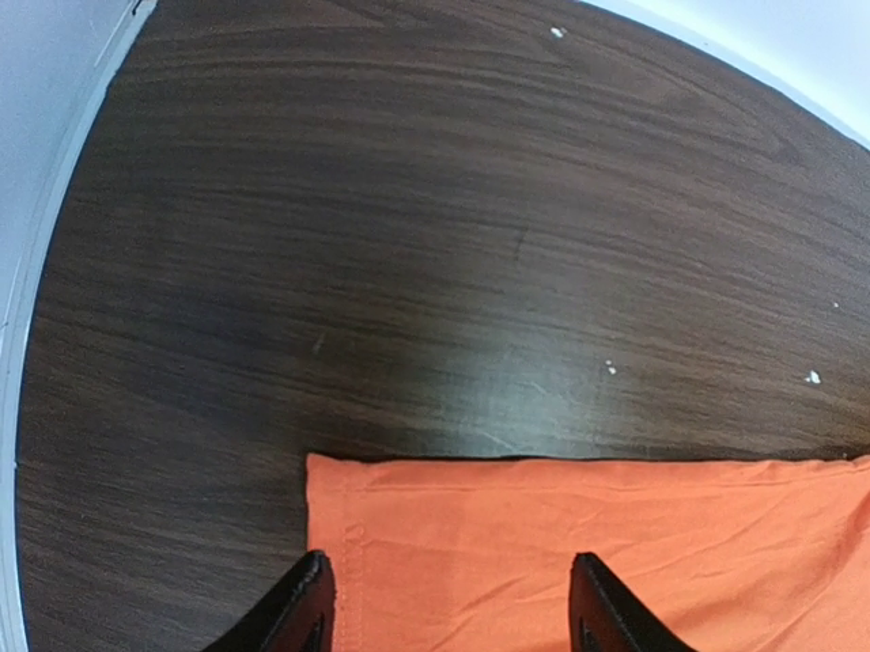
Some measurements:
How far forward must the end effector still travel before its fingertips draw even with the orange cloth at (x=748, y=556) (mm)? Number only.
48
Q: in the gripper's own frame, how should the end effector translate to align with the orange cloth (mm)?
right: 140, down: 74
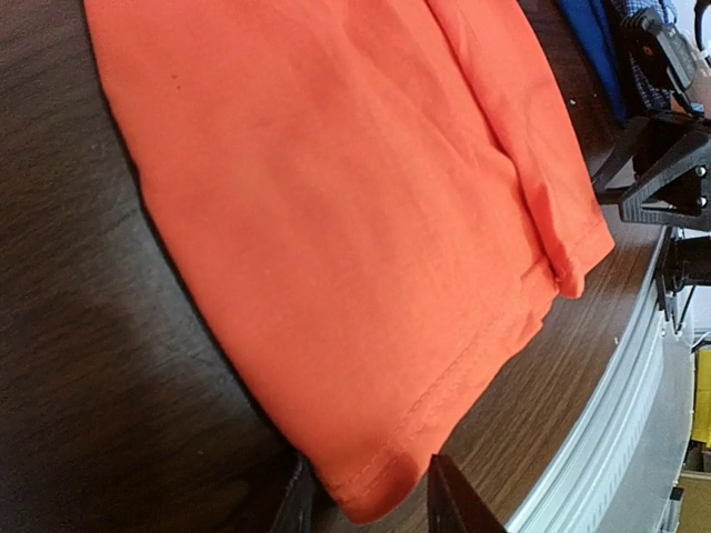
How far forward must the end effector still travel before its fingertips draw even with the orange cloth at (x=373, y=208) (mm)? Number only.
42
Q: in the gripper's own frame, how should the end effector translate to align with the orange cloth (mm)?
right: 1, up: 61
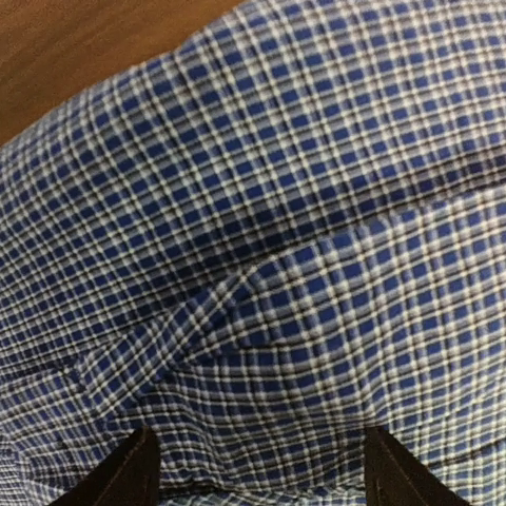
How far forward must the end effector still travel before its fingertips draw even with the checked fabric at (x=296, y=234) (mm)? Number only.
28
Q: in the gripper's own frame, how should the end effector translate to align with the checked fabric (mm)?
right: 9, up: 54
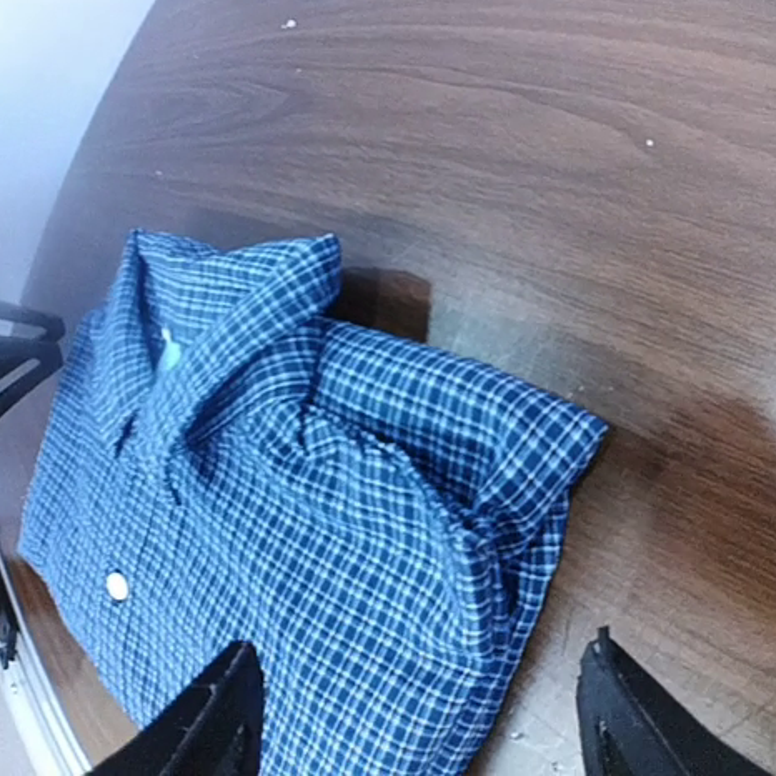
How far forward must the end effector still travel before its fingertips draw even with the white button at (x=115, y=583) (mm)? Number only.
103
